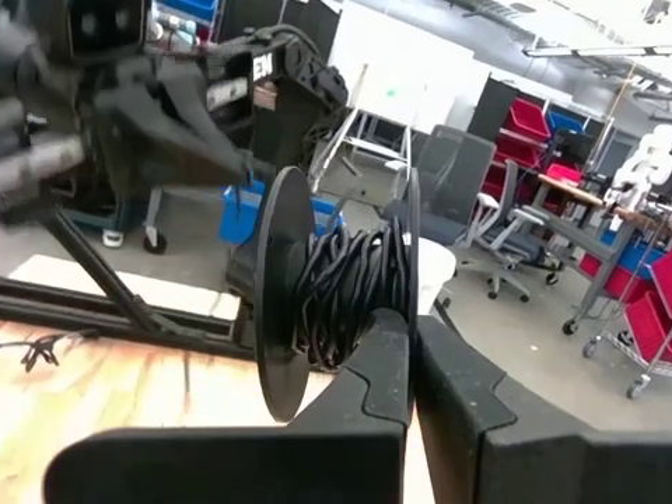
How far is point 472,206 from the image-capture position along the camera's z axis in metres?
2.85

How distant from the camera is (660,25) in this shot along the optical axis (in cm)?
424.1

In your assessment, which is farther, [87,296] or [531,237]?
[531,237]

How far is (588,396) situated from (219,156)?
2810mm

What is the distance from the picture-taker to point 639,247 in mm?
2917

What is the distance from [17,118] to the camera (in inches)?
8.77

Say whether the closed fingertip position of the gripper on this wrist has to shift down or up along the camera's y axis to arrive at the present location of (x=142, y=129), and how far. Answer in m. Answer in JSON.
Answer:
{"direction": "up", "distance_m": 0.082}

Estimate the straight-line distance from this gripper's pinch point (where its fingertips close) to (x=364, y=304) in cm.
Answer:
1.3

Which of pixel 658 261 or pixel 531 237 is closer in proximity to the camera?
pixel 658 261

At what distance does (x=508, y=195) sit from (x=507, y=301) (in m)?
0.83

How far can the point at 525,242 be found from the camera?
3523 millimetres

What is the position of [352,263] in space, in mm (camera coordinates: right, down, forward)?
(4, 3, 116)

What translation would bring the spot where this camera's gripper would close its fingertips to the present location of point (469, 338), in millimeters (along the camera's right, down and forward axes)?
(800, 507, 2611)

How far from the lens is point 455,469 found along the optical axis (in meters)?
0.07

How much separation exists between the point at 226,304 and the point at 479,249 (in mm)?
3412

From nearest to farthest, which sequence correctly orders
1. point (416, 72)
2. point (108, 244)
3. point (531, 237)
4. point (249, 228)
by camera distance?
1. point (249, 228)
2. point (108, 244)
3. point (531, 237)
4. point (416, 72)

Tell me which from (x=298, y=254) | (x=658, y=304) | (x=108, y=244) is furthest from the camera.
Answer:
(x=658, y=304)

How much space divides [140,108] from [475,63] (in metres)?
5.02

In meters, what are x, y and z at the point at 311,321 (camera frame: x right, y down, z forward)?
(-0.006, 0.018, 0.116)

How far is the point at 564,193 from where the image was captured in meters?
3.78

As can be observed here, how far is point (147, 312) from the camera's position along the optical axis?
2.085ft

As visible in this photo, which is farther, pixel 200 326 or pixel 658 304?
pixel 658 304

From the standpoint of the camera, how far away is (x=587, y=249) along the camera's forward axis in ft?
10.80

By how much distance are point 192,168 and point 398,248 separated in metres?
0.17

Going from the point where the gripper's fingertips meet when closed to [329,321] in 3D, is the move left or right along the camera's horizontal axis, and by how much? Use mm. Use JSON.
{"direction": "left", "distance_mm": 20}

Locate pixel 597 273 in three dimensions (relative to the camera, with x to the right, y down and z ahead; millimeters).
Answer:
(1892, 158, 3150)

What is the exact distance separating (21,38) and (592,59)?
19.113ft
